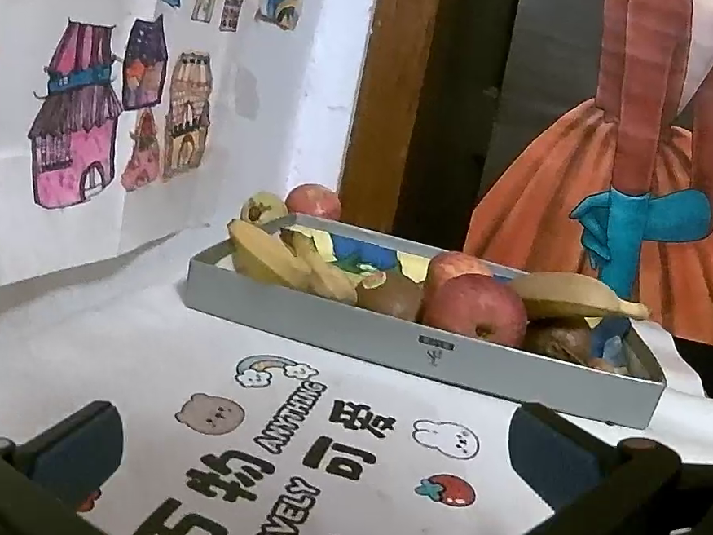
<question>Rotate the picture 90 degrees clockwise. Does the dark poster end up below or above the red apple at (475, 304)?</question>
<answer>below</answer>
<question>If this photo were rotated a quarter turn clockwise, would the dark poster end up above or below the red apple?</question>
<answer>below</answer>
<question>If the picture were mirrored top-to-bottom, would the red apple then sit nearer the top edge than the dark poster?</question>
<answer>yes</answer>
